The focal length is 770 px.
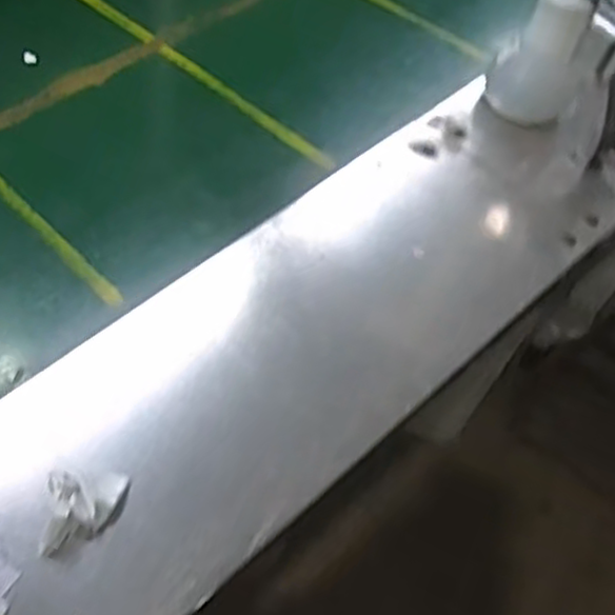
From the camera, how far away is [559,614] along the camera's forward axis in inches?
54.72

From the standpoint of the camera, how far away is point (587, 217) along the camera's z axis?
38.37 inches

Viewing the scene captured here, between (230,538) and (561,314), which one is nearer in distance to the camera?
(230,538)

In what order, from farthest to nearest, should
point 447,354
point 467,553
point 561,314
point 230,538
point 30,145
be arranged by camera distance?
point 467,553 → point 561,314 → point 30,145 → point 447,354 → point 230,538

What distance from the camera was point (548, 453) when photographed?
4.897 ft

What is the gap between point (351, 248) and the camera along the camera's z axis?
89.8 centimetres

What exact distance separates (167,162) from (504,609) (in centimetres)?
95.9

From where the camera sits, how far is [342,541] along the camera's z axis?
139.3cm

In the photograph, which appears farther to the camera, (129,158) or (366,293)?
(129,158)

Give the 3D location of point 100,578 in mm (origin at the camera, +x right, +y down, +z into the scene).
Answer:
(-174, 226, 619)

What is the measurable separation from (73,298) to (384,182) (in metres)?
0.40

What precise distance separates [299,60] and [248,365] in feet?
1.90

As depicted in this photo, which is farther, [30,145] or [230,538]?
[30,145]

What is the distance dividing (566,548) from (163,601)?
0.99 metres

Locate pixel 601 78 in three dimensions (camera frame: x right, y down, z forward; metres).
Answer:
(0.325, -0.263, 0.952)

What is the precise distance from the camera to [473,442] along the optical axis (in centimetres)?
146.9

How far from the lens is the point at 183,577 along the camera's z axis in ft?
2.09

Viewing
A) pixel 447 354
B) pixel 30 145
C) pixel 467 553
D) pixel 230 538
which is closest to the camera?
pixel 230 538

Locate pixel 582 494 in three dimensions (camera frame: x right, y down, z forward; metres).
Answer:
(0.466, 0.327, 1.466)

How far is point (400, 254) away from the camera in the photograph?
900 millimetres

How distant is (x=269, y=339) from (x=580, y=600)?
0.90m

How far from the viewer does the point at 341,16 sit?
1220mm

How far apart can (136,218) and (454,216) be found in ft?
1.23
